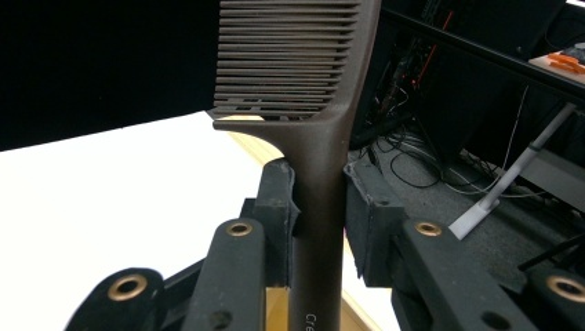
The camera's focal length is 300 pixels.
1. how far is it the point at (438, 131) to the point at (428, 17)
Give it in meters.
0.57
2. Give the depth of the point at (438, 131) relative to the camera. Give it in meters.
1.55
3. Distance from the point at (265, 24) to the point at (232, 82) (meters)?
0.02
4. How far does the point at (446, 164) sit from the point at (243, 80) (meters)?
1.59
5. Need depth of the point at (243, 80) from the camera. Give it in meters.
0.09
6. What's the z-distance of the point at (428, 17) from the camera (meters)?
1.47
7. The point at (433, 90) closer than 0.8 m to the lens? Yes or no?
no
